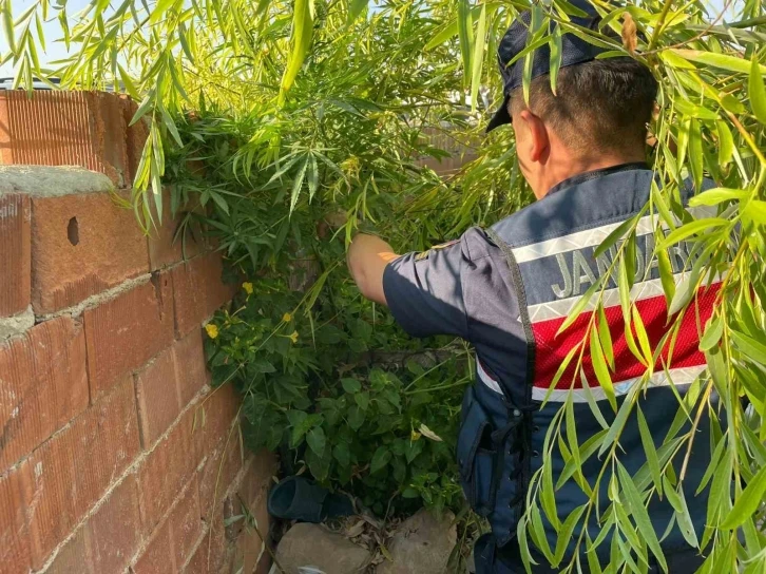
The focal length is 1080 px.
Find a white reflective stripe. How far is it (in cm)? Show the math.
Pixel: (594, 235)
Endpoints: (514, 256), (714, 208)
Span in the image = sqrt((714 - 514)^2 + (256 - 208)^2) = 206 px
Actual span ≈ 31.4 cm
Depth = focal length * actual span / span in the image = 1080 * 31.4 / 206 = 164.6 cm
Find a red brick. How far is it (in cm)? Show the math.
Pixel: (79, 467)
Endpoints: (33, 565), (132, 381)
Span in the image = sqrt((132 - 33)^2 + (565 - 381)^2) = 209 px
Actual span ≈ 30.3 cm
Depth = focal length * actual span / span in the image = 1080 * 30.3 / 209 = 156.6 cm
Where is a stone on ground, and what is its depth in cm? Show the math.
Pixel: (421, 544)
Endpoints: (376, 573), (454, 520)
Span in the image = sqrt((454 - 376)^2 + (573 - 520)^2) = 94 px
Actual span ≈ 21.5 cm
Depth = focal length * actual span / span in the image = 1080 * 21.5 / 94 = 247.0 cm
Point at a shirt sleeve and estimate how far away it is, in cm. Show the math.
Pixel: (428, 290)
Endpoints: (425, 336), (432, 248)
Span in the image = sqrt((432 - 425)^2 + (336 - 248)^2) = 88 px
Actual span ≈ 14.3 cm
Depth = focal length * actual span / span in the image = 1080 * 14.3 / 88 = 175.5 cm
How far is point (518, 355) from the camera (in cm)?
168.7
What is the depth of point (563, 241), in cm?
164.6
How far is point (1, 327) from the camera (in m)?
1.403
